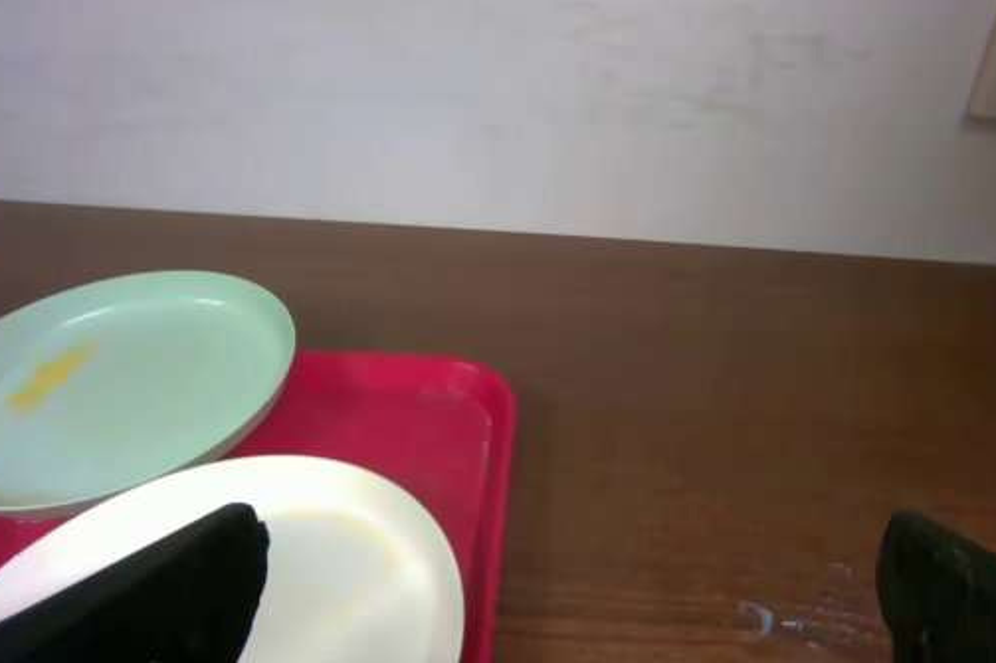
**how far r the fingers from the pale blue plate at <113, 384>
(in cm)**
around 38.4 centimeters

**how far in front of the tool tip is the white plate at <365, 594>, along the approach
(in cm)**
around 12.2 centimeters

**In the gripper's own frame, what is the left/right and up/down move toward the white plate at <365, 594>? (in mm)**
left by 87 millimeters, down by 153 millimeters

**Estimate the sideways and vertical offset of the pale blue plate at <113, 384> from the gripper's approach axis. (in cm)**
left by 26.7 centimeters, down by 12.6 centimeters

